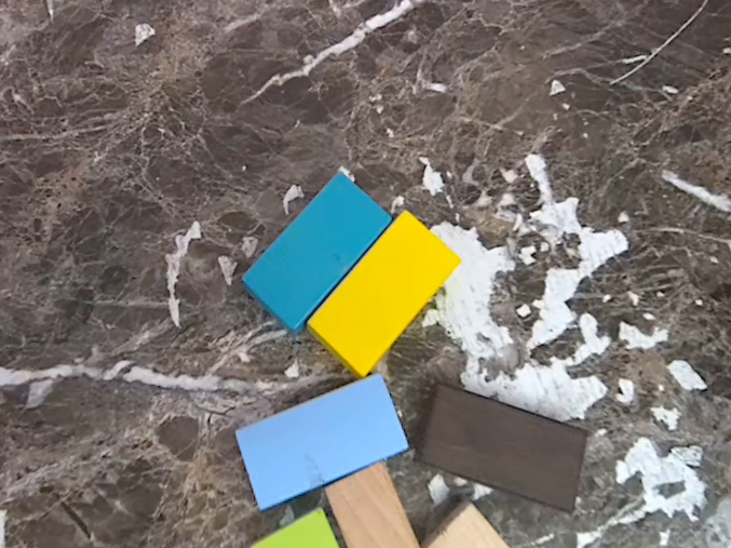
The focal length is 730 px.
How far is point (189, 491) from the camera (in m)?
0.283
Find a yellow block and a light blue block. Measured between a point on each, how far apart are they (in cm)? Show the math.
Yellow block: at (387, 289), depth ≈ 29.0 cm
Light blue block: at (308, 446), depth ≈ 27.3 cm
Gap across the image ≈ 6.3 cm
Depth gap = 29.0 - 27.3 = 1.7 cm
Distance = √(gap across the image² + depth gap²) = √(6.3² + 1.7²) = 6.5 cm
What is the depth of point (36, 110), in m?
0.326
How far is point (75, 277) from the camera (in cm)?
30.6
